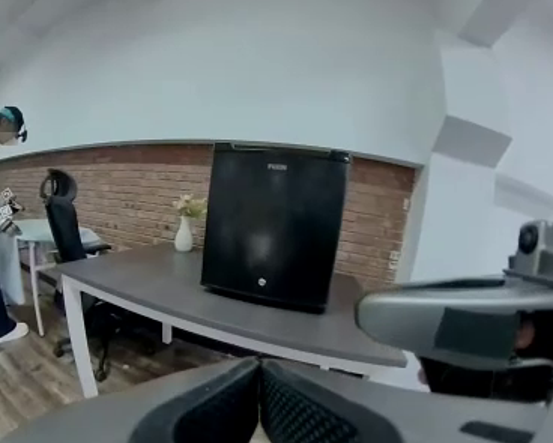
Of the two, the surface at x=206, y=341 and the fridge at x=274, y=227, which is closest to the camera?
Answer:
The fridge at x=274, y=227
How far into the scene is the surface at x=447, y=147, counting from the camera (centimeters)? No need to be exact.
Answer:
102 cm
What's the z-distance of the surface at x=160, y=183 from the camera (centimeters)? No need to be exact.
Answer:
151 cm
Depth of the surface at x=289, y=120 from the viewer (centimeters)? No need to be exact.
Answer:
125 cm
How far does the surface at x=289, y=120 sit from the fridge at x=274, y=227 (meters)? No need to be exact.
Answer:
0.83 m
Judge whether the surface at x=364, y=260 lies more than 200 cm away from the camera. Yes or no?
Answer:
No
